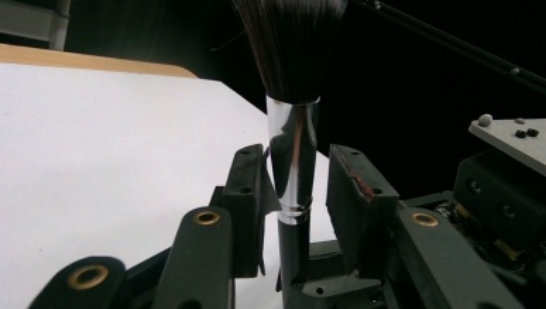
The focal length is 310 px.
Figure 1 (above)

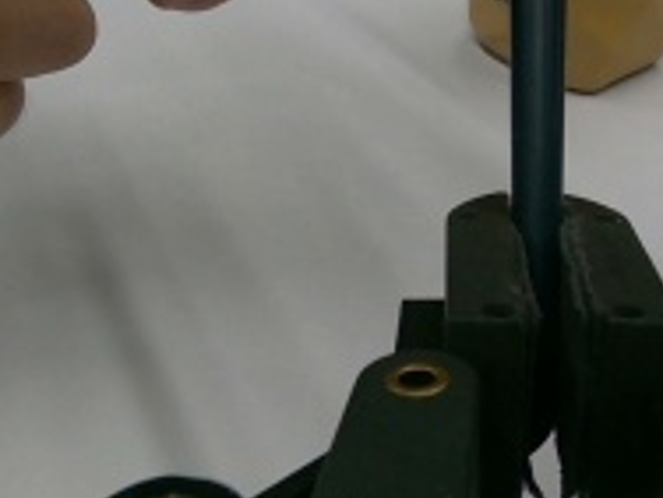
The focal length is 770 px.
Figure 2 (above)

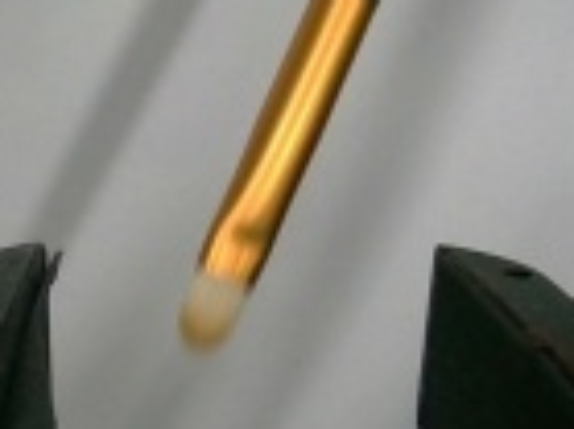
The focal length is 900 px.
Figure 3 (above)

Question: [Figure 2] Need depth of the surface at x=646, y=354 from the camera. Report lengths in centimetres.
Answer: Estimated at 7.1 cm.

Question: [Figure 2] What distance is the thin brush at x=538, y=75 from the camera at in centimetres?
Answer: The camera is 7.7 cm from the thin brush at x=538, y=75.

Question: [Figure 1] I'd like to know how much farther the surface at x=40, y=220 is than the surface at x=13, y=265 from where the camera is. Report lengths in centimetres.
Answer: 2.9 cm, approximately.

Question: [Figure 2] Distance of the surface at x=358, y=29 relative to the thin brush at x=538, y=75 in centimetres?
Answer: 27.0 cm or so.

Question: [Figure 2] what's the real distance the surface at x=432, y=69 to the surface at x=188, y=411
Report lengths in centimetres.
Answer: 17.6 cm

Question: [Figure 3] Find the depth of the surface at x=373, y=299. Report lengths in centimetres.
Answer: About 16.8 cm from the camera.

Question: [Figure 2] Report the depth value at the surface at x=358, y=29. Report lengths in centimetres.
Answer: The camera is 33.6 cm from the surface at x=358, y=29.

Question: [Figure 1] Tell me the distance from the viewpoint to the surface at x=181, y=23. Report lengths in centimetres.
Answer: 137.2 cm from the camera.

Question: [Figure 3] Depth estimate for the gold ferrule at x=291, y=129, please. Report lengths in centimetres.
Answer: Looks like 15.5 cm.

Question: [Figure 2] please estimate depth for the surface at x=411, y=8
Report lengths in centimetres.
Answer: Depth: 35.0 cm.

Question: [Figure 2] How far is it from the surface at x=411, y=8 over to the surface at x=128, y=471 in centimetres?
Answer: Roughly 24.6 cm.

